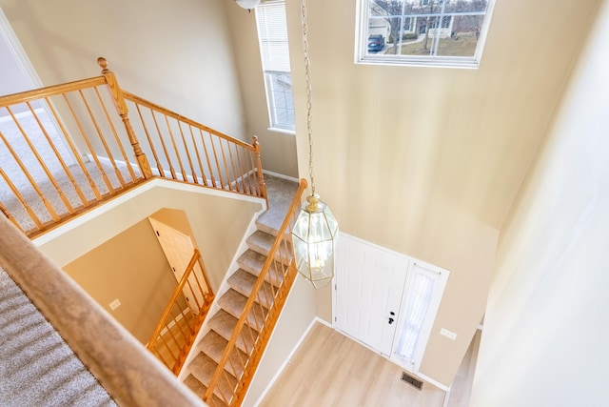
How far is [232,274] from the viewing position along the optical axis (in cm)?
435

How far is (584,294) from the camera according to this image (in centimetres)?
79

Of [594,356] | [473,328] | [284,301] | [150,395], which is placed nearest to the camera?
[150,395]

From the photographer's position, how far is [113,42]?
3379mm

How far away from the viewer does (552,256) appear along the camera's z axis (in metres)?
1.12

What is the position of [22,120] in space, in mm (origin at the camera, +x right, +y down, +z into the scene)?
(-4056, -1190, 4289)

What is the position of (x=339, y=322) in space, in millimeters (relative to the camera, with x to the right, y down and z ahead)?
(534, 1829, 4586)

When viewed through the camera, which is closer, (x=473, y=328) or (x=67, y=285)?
(x=67, y=285)

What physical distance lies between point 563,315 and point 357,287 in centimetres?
325

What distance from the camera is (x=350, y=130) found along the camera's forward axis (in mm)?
2824

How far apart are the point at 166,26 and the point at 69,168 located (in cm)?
212

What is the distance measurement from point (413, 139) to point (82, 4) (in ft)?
11.8

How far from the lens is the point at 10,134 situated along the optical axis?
12.9ft

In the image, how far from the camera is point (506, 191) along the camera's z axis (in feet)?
7.61

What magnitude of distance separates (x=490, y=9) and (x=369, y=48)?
867 mm

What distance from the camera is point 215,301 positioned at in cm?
424

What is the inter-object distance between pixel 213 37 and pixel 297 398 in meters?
5.16

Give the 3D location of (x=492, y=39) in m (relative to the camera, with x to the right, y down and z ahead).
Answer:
(1.21, -1.06, 1.92)

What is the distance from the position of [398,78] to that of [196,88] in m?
3.16

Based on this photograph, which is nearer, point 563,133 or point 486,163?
point 563,133

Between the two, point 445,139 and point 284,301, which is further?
point 284,301

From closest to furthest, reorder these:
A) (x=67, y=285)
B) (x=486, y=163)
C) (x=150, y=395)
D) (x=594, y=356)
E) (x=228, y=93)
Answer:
(x=150, y=395)
(x=67, y=285)
(x=594, y=356)
(x=486, y=163)
(x=228, y=93)

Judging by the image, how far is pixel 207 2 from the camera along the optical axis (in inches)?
165
